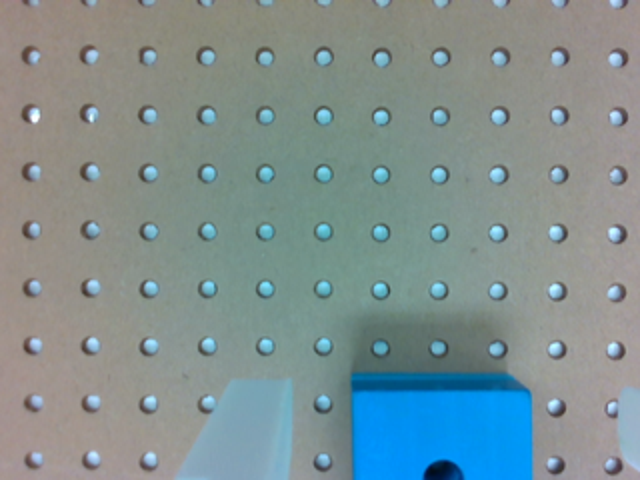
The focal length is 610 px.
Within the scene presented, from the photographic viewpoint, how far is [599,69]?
0.26m

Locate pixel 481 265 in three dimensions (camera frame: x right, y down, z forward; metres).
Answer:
(0.068, 0.011, 0.262)

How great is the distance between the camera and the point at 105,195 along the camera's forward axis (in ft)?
0.86

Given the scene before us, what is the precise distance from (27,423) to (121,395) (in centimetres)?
4.2

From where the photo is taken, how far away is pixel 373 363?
0.860 ft

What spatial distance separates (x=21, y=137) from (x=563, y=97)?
0.23 metres

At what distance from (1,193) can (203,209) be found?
0.09 metres

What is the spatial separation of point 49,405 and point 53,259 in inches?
2.45

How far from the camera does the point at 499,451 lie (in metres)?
0.23

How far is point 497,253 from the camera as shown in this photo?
0.858 ft

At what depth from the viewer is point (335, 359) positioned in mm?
262

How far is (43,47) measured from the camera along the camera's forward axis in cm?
26.2

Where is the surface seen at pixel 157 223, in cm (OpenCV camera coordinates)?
(-7.0, -0.7, 26.2)

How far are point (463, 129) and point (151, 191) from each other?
13.5 cm

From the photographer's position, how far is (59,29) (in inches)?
10.29

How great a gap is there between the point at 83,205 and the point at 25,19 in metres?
0.08

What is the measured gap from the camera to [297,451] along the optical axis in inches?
10.36

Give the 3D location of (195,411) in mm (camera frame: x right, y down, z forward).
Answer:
(-54, 74, 263)
